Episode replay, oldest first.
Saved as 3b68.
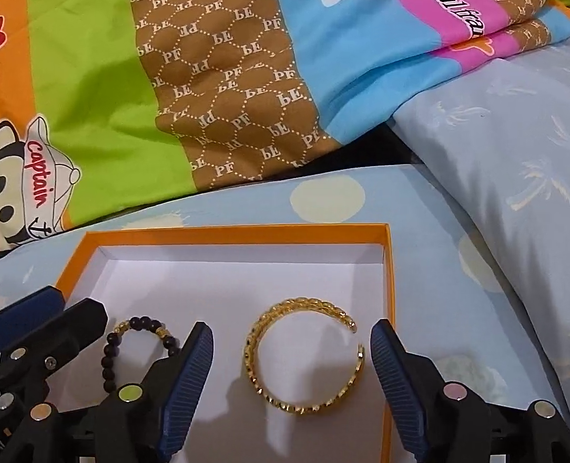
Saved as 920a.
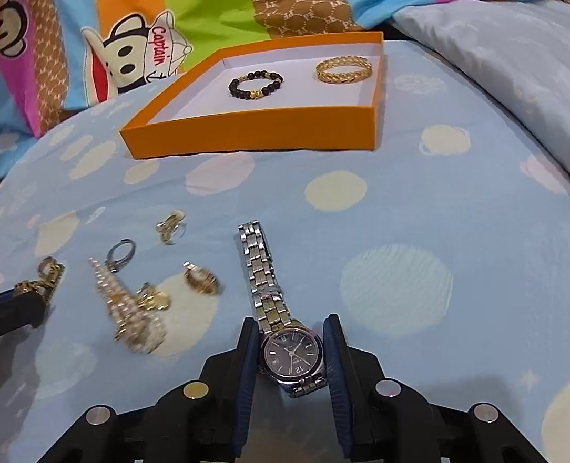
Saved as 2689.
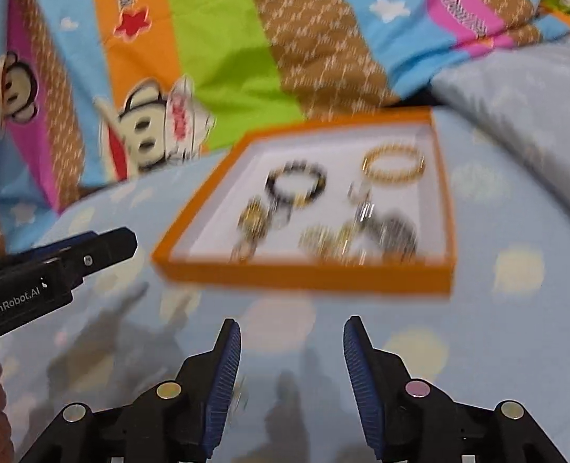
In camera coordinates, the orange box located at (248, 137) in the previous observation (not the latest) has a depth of nine inches.
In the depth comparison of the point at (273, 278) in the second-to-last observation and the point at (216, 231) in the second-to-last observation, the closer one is the point at (273, 278) in the second-to-last observation.
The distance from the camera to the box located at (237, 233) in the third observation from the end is seven inches.
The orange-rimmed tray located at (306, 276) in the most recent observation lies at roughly seven inches from the camera.
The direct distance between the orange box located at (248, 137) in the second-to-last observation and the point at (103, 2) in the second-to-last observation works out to twenty inches.
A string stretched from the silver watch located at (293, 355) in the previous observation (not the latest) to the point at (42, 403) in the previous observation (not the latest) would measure six inches.
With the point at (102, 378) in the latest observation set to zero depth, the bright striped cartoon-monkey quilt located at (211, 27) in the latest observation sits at ten inches.
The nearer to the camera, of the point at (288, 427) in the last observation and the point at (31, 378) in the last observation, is the point at (288, 427) in the last observation.
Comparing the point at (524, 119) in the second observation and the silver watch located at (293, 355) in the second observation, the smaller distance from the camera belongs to the silver watch located at (293, 355) in the second observation.
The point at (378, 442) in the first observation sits four inches from the camera.
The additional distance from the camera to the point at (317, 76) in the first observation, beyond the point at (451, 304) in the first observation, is three inches.
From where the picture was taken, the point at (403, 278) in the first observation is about seven inches away.
